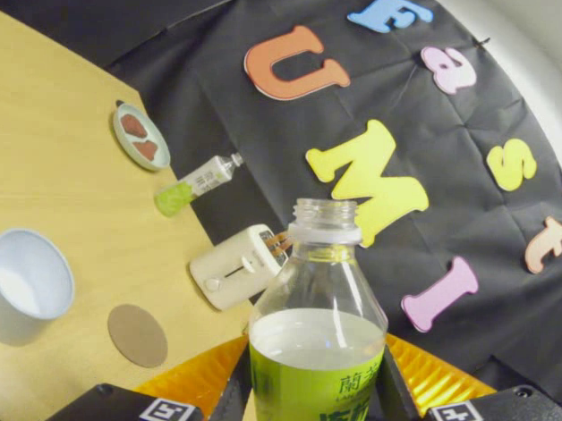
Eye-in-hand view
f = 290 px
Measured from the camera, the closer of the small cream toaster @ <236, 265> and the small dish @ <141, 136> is the small cream toaster.
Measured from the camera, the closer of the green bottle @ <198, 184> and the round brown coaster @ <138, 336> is the round brown coaster.
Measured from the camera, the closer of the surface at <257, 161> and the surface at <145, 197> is the surface at <145, 197>.
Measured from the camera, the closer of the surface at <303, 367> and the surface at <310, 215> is the surface at <303, 367>.
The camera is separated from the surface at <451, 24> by 816 mm.
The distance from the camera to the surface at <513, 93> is 784 mm.
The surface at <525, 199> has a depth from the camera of 809 mm.
